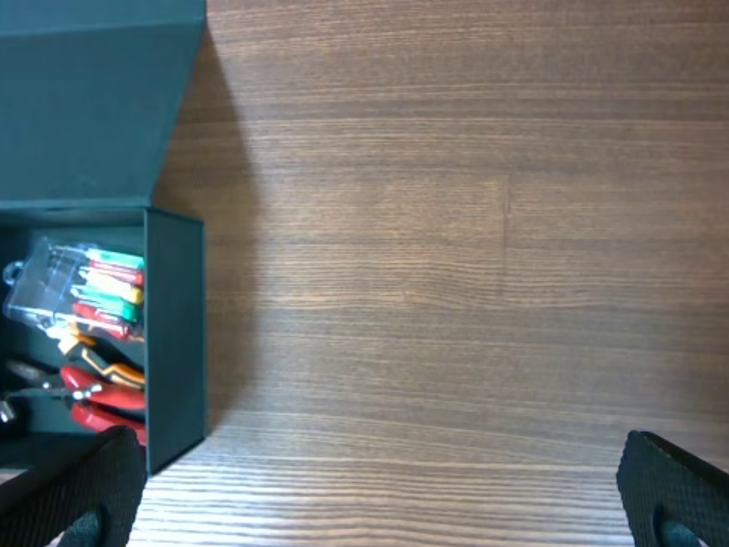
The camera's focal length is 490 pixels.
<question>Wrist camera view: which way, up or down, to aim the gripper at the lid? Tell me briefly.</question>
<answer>Up, in its own frame.</answer>
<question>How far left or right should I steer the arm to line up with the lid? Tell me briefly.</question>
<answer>Just about 9.7 inches left.</answer>
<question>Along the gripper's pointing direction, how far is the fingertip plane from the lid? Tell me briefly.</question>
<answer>About 11.5 inches, forward only.</answer>
